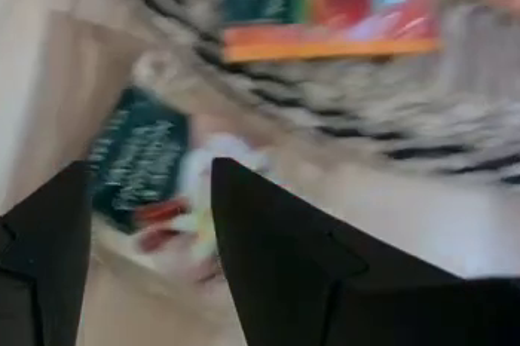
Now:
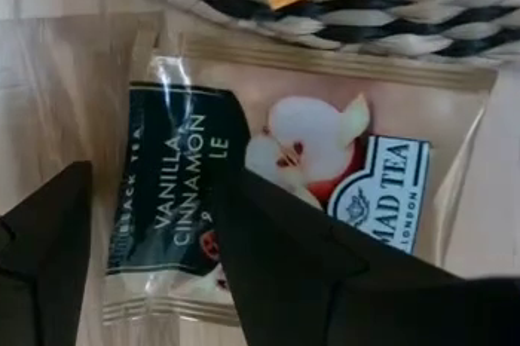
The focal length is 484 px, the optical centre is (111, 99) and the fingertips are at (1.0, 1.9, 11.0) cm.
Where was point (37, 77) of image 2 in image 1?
[69, 57]
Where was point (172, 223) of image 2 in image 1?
[123, 186]
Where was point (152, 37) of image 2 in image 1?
[151, 60]
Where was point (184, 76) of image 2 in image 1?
[165, 95]
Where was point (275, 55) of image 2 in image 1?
[221, 105]
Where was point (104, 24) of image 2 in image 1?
[124, 40]
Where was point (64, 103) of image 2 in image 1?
[80, 79]
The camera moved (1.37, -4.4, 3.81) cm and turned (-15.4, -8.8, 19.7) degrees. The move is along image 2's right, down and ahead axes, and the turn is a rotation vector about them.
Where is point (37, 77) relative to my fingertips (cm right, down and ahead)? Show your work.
Match in image 1: (69, 57)
Lens distortion: small
Corrected for the turn = (69, 57) rotated by (15.4, 8.8, -19.7) degrees = (107, -73)
Parallax in y = -73 − 77 = -150 px
Pixels from centre = -73 − 99 = -172 px
Depth = (focal length × move down − pixels from centre × move ahead) ÷ parallax = (484 × (-4.4) − (-172) × 3.81) ÷ (-150) = (-2129.6 − (-655.32)) ÷ (-150) = -1474.28 ÷ (-150) = 9.8 cm
Right of the camera = (x − centre x) × depth ÷ focal length = (37 − 111) × 9.8 ÷ 484 = -1.5 cm
Down from the camera = (y − centre y) × depth ÷ focal length = (77 − 99) × 9.8 ÷ 484 = -0.4 cm
Offset = (right, down, depth) − fingertips = (-1.5, -0.4, 9.8) − (1.0, 1.9, 11.0) = (-2.5, -2.3, -1.2) cm
Would the fingertips close on that exact spot? no
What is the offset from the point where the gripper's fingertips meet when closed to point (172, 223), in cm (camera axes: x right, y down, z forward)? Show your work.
Match in image 1: (123, 186)
Lens distortion: small
Corrected for the turn = (123, 186) rotated by (15.4, 8.8, -19.7) degrees = (203, 35)
Parallax in y = 35 − 223 = -188 px
Pixels from centre = 35 − 99 = -64 px
Depth = (focal length × move down − pixels from centre × move ahead) ÷ parallax = (484 × (-4.4) − (-64) × 3.81) ÷ (-188) = (-2129.6 − (-243.84)) ÷ (-188) = -1885.76 ÷ (-188) = 10.0 cm
Right of the camera = (x − centre x) × depth ÷ focal length = (172 − 111) × 10.0 ÷ 484 = 1.3 cm
Down from the camera = (y − centre y) × depth ÷ focal length = (223 − 99) × 10.0 ÷ 484 = 2.6 cm
Offset = (right, down, depth) − fingertips = (1.3, 2.6, 10.0) − (1.0, 1.9, 11.0) = (0.3, 0.7, -1.0) cm
Would the fingertips close on that exact spot? yes
